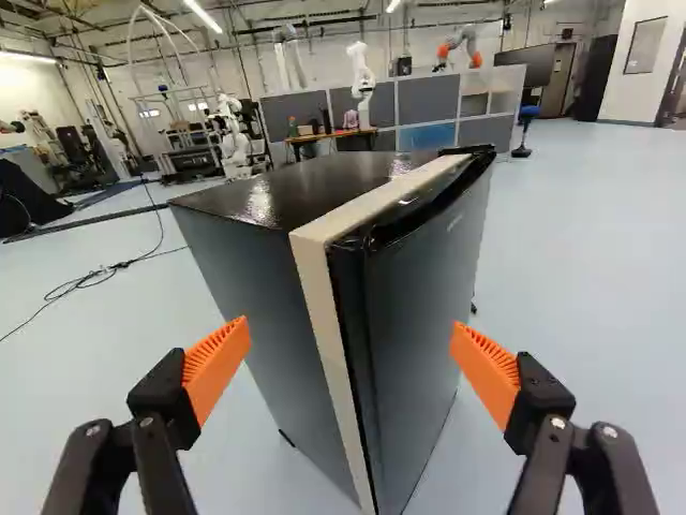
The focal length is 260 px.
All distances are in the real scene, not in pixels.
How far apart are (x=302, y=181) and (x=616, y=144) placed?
20.366ft

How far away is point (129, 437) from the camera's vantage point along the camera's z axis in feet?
0.326

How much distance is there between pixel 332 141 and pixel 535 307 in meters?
3.001

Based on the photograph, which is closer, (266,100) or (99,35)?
(266,100)

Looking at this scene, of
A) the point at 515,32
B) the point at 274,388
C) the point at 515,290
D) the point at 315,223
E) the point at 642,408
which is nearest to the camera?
the point at 315,223

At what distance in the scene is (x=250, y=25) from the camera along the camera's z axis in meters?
5.957

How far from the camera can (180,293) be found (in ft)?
5.582

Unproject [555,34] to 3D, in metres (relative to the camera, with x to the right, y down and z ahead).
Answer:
(5.336, -6.280, 6.467)

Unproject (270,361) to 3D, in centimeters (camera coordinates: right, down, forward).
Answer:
(-17.1, 18.5, 52.0)

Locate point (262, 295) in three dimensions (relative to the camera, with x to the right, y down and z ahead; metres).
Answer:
(-0.139, 0.038, 0.383)

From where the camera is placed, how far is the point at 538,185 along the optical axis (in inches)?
109.86

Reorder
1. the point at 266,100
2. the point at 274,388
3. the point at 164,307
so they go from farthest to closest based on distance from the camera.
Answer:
1. the point at 266,100
2. the point at 164,307
3. the point at 274,388

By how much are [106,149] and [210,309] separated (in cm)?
754.0

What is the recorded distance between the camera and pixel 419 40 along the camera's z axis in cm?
663.8

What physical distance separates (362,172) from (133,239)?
334.6 cm

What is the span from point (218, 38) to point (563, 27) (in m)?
8.783

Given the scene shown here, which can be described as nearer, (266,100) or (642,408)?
(642,408)

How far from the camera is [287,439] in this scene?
0.831 metres

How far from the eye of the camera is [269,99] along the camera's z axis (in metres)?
2.878

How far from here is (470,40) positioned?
3156 mm

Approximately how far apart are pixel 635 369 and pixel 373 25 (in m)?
8.719

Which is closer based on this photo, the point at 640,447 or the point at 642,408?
the point at 640,447

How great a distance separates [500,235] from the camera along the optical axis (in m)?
1.917
